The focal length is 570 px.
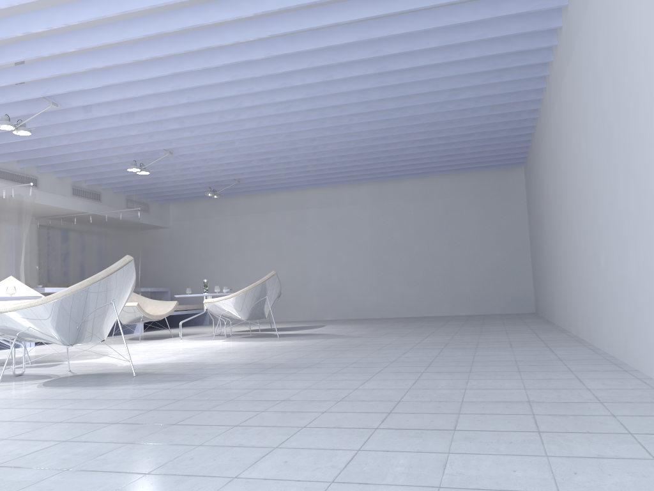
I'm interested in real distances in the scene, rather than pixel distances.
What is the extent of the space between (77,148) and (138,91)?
92.2 inches

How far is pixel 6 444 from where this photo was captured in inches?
73.5

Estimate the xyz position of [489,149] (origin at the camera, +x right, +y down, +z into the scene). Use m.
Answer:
(2.37, -1.40, 8.26)

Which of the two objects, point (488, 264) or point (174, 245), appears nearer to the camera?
point (488, 264)

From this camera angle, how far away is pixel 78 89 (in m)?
5.25

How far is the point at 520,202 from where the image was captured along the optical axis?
9.86 meters

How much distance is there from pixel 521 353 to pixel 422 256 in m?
6.56

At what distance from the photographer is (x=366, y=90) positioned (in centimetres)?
593

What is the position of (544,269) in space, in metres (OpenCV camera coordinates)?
(2.85, 0.31, 7.42)

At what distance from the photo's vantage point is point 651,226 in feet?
7.92

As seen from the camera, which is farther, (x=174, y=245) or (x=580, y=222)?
(x=174, y=245)

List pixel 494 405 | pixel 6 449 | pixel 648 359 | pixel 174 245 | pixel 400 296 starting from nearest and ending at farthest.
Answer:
pixel 6 449 < pixel 494 405 < pixel 648 359 < pixel 400 296 < pixel 174 245

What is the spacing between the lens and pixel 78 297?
3.34 metres

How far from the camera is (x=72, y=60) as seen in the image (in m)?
4.86

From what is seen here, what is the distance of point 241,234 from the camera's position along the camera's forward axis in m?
11.3

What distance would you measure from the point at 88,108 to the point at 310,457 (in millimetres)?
5545

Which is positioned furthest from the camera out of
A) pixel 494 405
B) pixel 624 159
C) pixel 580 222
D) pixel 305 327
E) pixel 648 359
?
pixel 305 327

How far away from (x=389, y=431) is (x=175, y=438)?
0.69m

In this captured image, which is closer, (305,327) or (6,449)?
(6,449)

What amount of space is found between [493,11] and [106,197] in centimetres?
762

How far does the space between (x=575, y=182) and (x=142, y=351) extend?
409 cm

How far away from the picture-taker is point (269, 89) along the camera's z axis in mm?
5493

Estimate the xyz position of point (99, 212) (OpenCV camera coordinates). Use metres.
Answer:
(-3.70, -0.54, 9.22)
